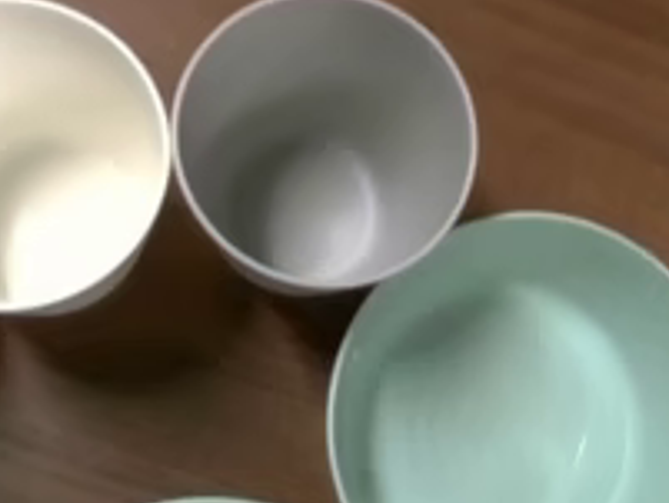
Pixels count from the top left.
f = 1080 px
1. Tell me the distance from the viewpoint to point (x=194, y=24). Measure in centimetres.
Approximately 36.1 cm.
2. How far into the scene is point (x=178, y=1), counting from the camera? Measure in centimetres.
Approximately 36.2 cm.
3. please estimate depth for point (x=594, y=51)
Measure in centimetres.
Approximately 37.4 cm.
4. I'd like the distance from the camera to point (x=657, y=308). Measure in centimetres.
Approximately 32.1 cm.
